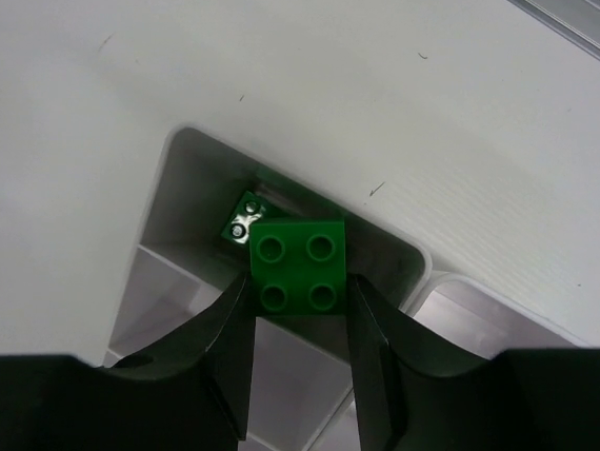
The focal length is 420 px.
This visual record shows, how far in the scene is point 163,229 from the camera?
0.550 feet

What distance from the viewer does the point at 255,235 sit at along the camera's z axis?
0.135 metres

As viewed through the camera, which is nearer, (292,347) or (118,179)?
(292,347)

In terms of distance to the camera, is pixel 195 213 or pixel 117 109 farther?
pixel 117 109

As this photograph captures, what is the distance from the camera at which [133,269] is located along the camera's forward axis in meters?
0.162

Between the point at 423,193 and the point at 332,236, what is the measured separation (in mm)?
143

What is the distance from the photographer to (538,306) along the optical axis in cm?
25.0

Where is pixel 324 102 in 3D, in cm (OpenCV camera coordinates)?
(1.6, -7.9, 26.6)

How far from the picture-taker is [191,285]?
0.253 metres

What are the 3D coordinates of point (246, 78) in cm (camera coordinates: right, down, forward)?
(-3.5, -9.6, 27.0)

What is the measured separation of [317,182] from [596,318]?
19.1 cm

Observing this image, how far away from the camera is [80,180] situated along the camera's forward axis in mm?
275

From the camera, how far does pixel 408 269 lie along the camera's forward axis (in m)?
0.152

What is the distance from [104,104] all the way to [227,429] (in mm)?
253

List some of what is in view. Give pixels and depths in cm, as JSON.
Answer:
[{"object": "darker green brick", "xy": [239, 223], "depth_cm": 23.8}]

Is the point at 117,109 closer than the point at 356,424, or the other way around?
the point at 356,424

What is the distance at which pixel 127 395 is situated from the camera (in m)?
0.045

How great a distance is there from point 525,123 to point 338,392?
0.678ft
